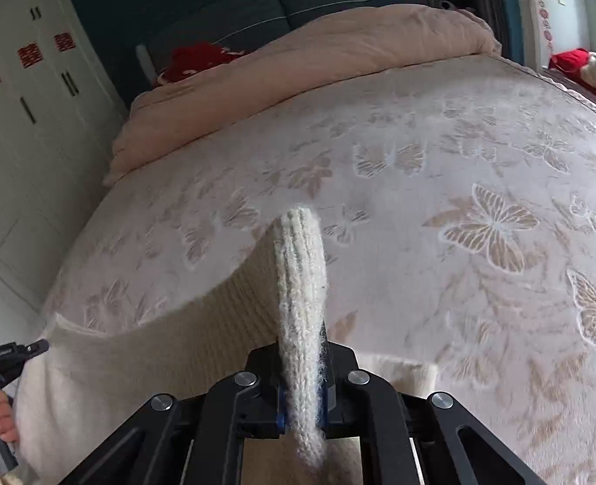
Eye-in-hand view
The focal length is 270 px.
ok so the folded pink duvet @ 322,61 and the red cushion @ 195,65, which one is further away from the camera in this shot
Comparing how far the folded pink duvet @ 322,61 and the red cushion @ 195,65 are from the camera, the farther is the red cushion.

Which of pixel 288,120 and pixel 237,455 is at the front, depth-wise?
In this photo, of pixel 288,120 and pixel 237,455, the one closer to the camera is pixel 237,455.

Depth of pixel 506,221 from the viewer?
The picture puts pixel 506,221 at a depth of 23.6 cm.

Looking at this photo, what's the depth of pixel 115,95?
The estimated depth of pixel 115,95 from the camera is 151.3 cm.

